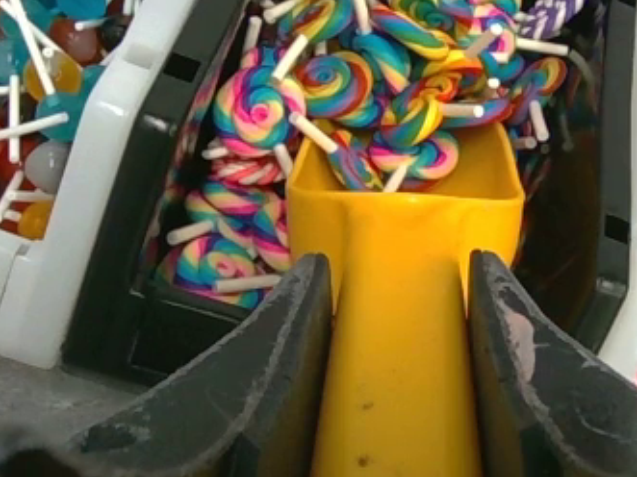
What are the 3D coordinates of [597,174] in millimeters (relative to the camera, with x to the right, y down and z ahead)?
(73, -17, 211)

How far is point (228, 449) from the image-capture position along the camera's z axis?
0.074m

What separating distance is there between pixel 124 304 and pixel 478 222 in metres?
0.094

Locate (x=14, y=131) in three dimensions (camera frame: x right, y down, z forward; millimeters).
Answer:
(-80, -29, 230)

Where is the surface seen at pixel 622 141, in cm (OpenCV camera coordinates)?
(8.2, -2.6, 21.6)

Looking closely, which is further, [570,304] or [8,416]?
[8,416]

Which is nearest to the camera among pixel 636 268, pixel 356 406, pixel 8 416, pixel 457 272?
pixel 356 406

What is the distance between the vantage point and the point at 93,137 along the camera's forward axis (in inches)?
7.62

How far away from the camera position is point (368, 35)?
247mm

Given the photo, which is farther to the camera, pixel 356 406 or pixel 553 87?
pixel 553 87

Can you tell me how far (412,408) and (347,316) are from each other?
0.023 m

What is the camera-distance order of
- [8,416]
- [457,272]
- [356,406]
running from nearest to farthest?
[356,406] → [457,272] → [8,416]

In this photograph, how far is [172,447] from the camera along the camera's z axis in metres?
0.076

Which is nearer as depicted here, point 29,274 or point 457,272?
point 457,272

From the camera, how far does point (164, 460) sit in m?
0.072

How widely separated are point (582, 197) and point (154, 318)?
4.44 inches

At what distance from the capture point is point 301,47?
0.797 feet

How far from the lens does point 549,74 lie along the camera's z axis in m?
0.251

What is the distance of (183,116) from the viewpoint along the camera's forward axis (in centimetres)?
19.7

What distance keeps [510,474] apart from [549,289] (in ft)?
0.447

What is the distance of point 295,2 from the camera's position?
25.0 centimetres

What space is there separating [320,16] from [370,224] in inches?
4.28

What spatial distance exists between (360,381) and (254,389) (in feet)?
0.101
